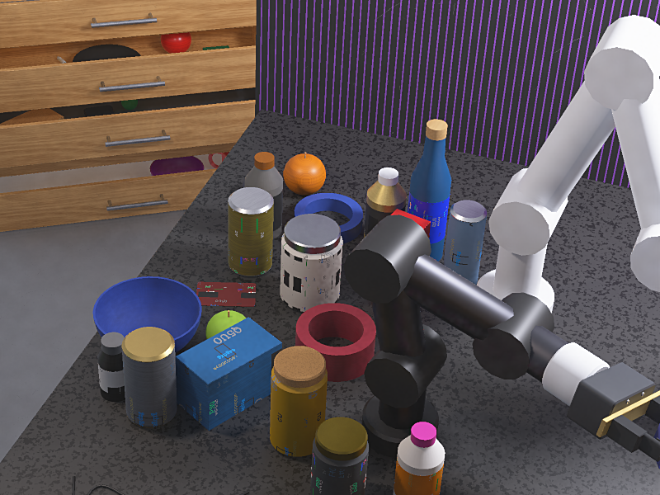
the depth at the box seen at [226, 373]? In meters, please.
Around 1.68 metres
Of the jar seen at [297, 399] and the can seen at [465, 238], which lies nearer to the camera?
The jar
Tell me if the surface at [618, 198] is nearer to the camera than 1 metre. Yes or no?
No
Which is the closer of the two, the surface at [113, 302] or the surface at [433, 443]?
The surface at [433, 443]
What's the range from the camera to the surface at [22, 454]? In meters, please.
Around 1.66 metres
